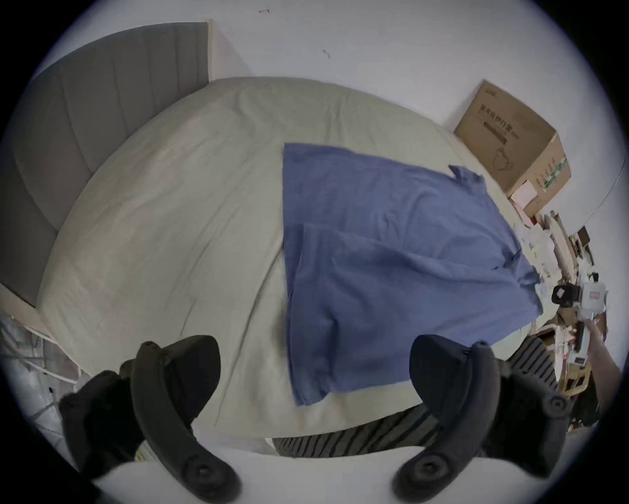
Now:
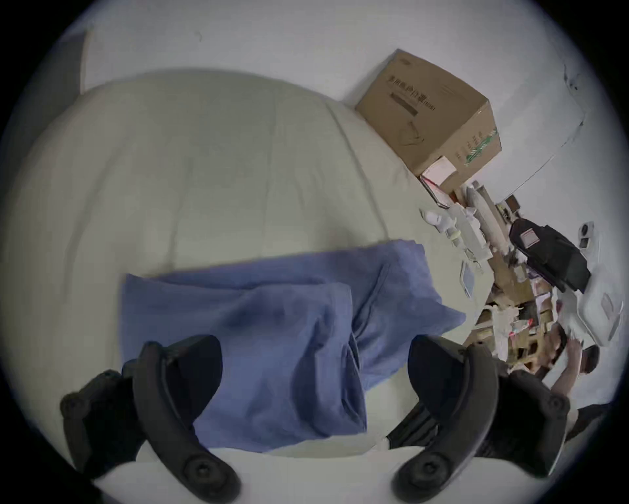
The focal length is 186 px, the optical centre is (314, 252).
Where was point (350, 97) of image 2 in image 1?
[449, 123]
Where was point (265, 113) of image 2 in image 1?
[412, 133]
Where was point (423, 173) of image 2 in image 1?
[511, 196]
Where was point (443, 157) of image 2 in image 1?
[527, 181]
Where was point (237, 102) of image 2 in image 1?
[389, 121]
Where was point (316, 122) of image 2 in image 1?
[441, 145]
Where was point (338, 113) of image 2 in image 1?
[448, 138]
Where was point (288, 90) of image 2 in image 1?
[409, 114]
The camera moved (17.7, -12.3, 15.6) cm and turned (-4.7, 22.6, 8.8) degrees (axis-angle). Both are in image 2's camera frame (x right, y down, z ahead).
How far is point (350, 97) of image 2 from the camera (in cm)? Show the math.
In image 1: (449, 123)
Lens distortion: too large to triangulate
Depth by eye ~ 82.5 cm
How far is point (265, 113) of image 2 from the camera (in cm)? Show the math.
In image 1: (412, 133)
Lens distortion: too large to triangulate
Depth by eye ~ 36.5 cm
